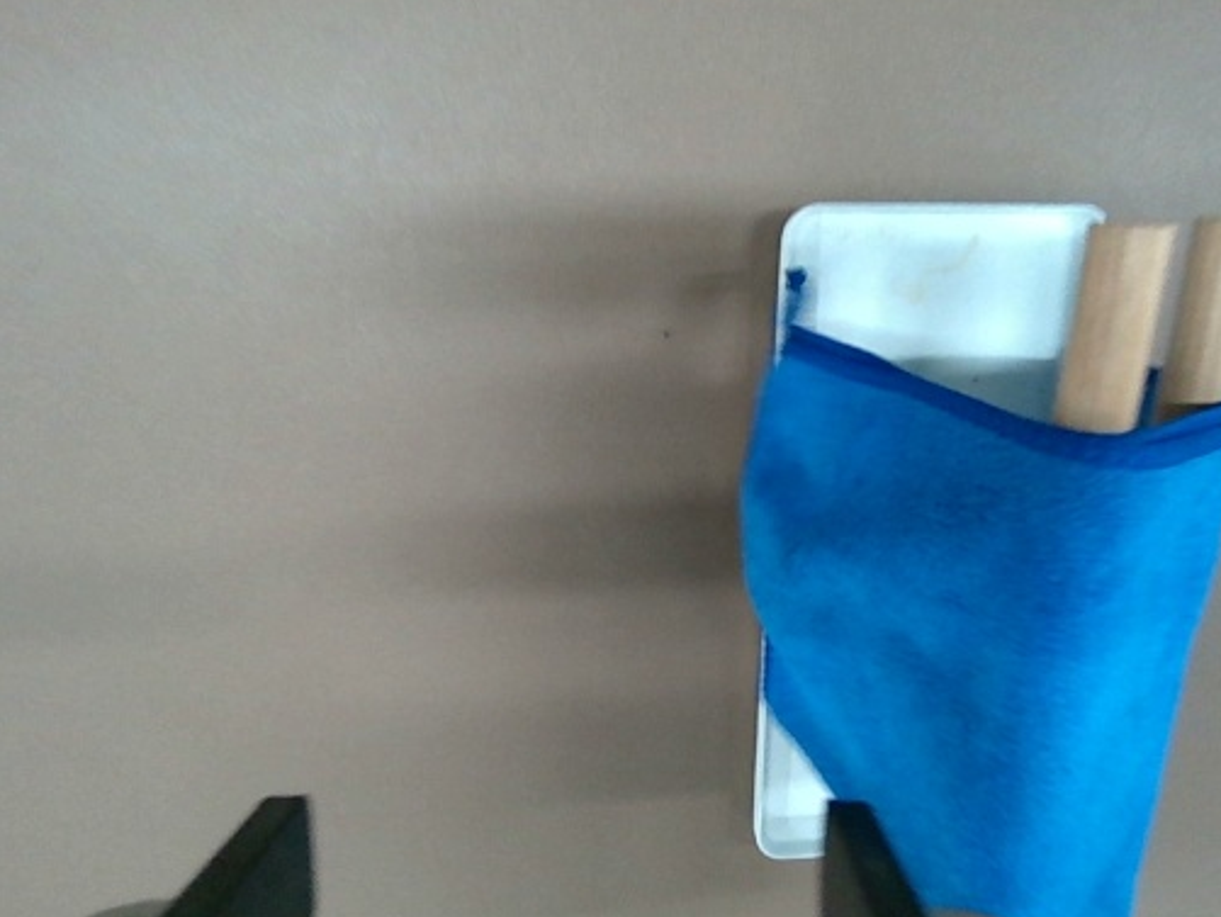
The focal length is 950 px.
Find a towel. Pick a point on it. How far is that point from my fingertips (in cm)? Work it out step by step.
Where the fingertips would meet: at (566, 865), depth ≈ 16.4 cm
Towel: at (983, 577), depth ≈ 21.9 cm
Ahead = object depth − fingertip depth = 21.9 − 16.4 = 5.5 cm
Right of the fingertips ≈ 9.4 cm
Down from the fingertips ≈ -4.6 cm
Total distance = √(ahead² + right² + down²) = √(5.5² + 9.4² + (-4.6)²) = 11.8 cm
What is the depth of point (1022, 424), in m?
0.210
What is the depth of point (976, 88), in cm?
30.0
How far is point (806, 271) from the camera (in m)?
0.306
